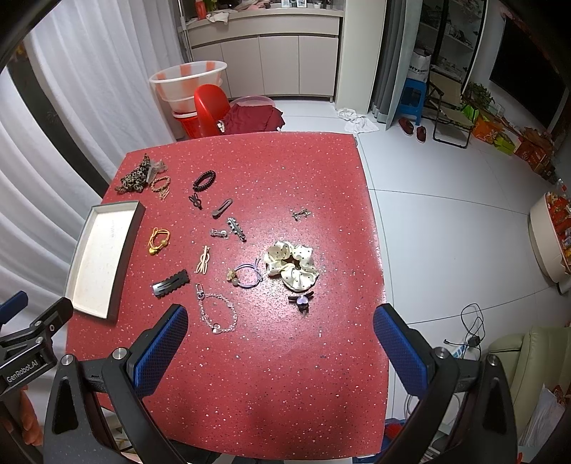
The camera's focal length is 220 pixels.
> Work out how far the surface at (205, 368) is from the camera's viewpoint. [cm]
around 32.0 centimetres
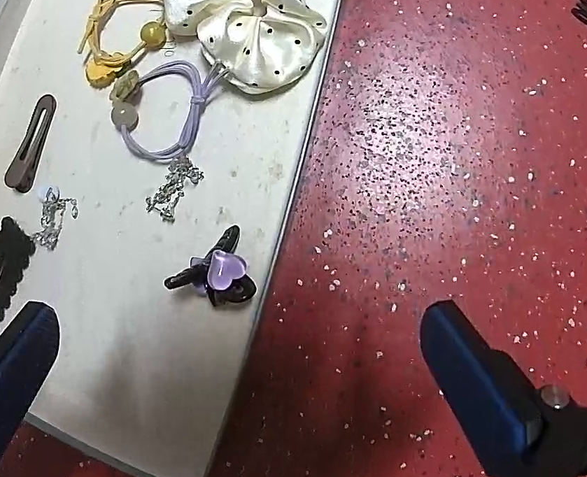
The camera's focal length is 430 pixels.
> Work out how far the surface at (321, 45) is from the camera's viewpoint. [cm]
around 19.3 centimetres
